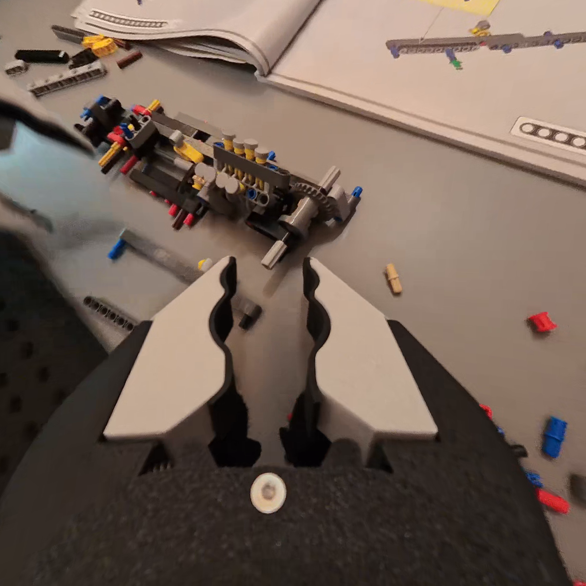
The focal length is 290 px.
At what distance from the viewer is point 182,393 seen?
6.9 centimetres

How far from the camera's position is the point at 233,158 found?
0.17 metres

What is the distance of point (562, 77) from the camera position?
17.4 centimetres

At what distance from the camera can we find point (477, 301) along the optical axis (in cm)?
15.5

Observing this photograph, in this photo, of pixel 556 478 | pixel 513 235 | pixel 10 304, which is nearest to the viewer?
pixel 556 478

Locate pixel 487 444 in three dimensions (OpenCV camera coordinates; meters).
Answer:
(0.040, 0.031, 0.064)

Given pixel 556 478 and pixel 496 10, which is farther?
pixel 496 10

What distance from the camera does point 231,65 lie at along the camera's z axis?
230 mm

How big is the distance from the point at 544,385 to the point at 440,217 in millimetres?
94

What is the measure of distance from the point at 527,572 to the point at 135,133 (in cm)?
25.8

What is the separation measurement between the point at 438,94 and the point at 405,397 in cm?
19.6

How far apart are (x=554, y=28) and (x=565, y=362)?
19.4 cm

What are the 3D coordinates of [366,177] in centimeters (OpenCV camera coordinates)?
(4.4, -7.1, 18.4)

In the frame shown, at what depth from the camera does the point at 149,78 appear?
0.801 feet

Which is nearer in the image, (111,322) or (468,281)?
(468,281)

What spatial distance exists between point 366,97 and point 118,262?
7.96 inches

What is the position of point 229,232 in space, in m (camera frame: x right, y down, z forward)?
(-0.043, -0.040, 0.191)

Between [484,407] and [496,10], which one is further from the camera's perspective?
[496,10]

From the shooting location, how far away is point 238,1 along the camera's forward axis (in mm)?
224

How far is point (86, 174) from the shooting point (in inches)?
9.01

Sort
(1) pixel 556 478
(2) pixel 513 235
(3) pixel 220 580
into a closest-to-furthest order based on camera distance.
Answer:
(3) pixel 220 580 < (1) pixel 556 478 < (2) pixel 513 235

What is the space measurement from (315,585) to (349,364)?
0.05m

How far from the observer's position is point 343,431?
0.07 m
